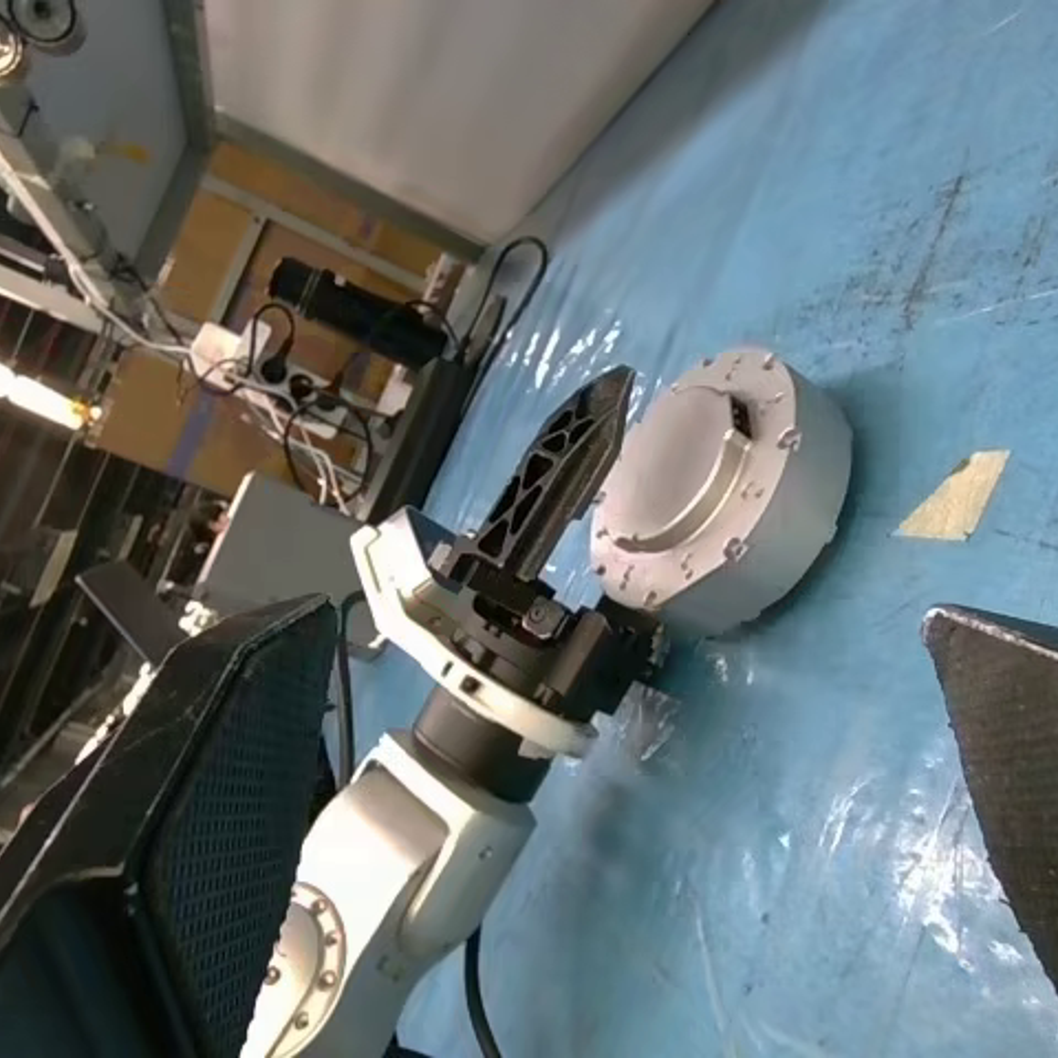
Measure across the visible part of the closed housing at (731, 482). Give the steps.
Physical size ≈ 8.5 cm
Opposite edges: (641, 611), (806, 376)
Size in pixels = √((806 - 641)² + (611 - 376)²) = 287 px
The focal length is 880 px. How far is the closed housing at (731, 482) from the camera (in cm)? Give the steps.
Distance = focal length × physical size / size in pixels = 880 × 8.5 / 287 = 26.1 cm
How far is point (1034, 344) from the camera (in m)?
0.215
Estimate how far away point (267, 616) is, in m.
0.091
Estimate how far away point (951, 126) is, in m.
0.293
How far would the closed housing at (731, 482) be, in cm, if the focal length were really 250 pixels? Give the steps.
Distance = focal length × physical size / size in pixels = 250 × 8.5 / 287 = 7.4 cm
